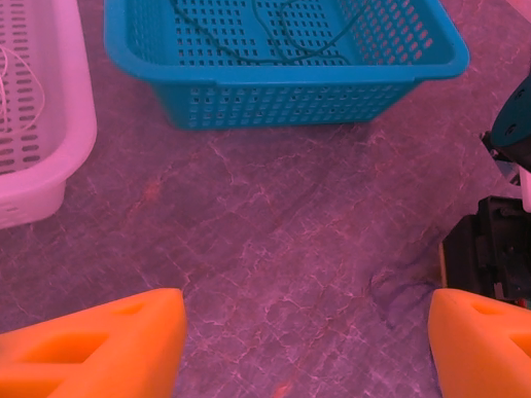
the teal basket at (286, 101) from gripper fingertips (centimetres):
23.3
